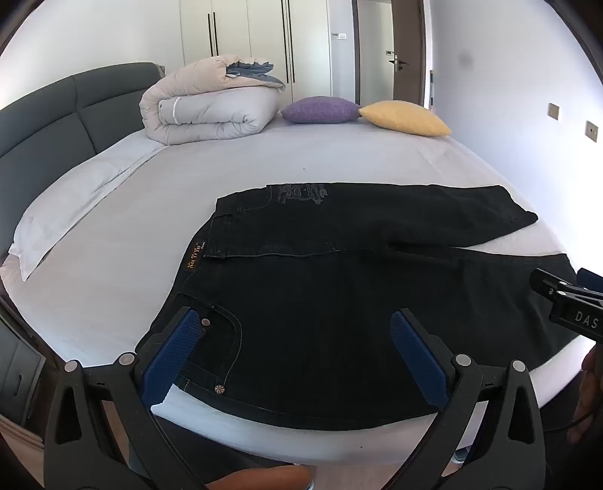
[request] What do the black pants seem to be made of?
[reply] They seem to be made of denim.
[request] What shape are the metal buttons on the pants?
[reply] The metal buttons are round.
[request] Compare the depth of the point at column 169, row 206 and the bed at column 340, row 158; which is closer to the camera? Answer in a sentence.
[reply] The point at column 169, row 206 is closer.
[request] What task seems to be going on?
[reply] It looks like a pair of black pants is being folded on a bed.
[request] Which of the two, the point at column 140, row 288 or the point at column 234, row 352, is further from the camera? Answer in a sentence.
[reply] The more distant is the point at column 140, row 288.
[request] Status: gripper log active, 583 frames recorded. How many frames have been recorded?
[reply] 583 frames have been recorded.
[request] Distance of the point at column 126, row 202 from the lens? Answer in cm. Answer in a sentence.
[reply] I'd estimate 59.1 centimeters.
